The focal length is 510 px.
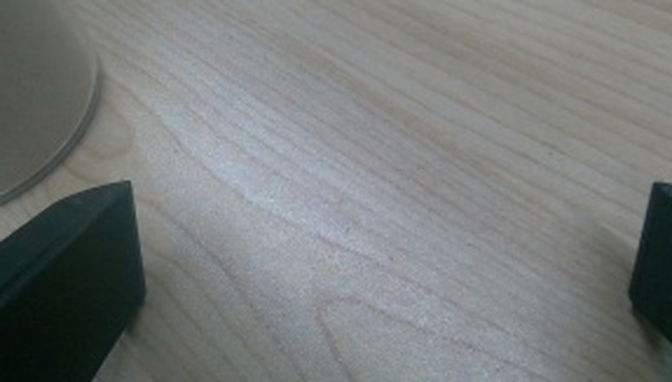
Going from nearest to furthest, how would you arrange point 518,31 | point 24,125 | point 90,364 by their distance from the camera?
1. point 90,364
2. point 24,125
3. point 518,31

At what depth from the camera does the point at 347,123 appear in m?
0.107

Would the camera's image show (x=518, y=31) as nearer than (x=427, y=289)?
No

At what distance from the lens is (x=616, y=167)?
0.334 feet

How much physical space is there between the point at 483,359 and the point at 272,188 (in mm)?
50

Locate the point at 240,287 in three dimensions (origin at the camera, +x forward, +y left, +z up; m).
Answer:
(0.093, 0.017, -0.017)

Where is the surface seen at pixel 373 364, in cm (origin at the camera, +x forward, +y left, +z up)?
(8.8, -0.6, -2.9)

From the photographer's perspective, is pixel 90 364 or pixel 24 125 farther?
pixel 24 125

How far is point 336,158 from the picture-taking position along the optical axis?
104 mm

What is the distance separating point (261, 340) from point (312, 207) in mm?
26

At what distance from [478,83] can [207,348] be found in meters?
0.077

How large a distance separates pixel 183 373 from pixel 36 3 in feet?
0.224

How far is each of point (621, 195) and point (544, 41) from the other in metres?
0.040

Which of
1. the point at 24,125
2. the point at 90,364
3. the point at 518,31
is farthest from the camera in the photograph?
the point at 518,31

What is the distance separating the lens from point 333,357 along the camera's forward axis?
0.088 metres

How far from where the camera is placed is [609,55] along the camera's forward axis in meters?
0.114

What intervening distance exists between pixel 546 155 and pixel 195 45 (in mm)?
81

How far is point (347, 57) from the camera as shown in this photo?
11.4cm

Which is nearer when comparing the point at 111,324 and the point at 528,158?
the point at 111,324

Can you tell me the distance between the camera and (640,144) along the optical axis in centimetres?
10.4

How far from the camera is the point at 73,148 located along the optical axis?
0.105m

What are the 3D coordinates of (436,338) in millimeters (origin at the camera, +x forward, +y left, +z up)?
(89, -17, -25)

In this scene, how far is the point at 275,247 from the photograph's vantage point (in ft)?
0.315
